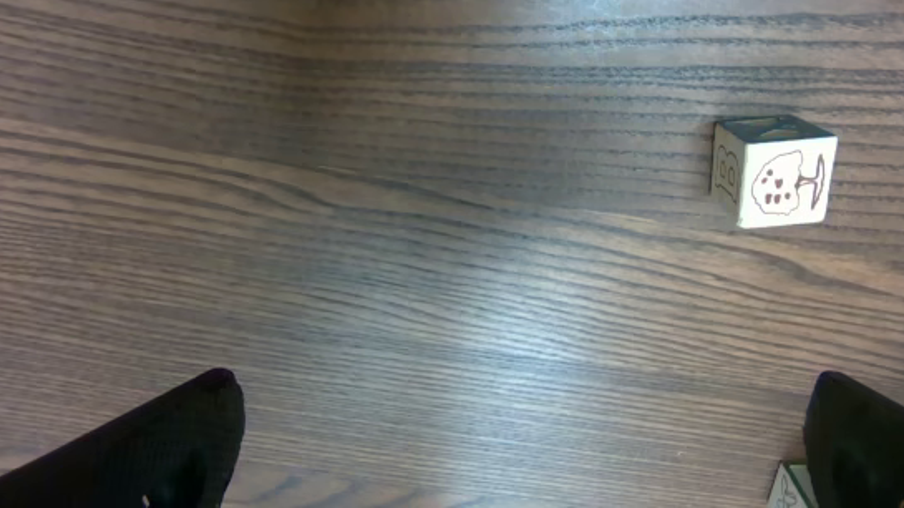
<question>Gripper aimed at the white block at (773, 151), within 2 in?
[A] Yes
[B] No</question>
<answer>[B] No</answer>
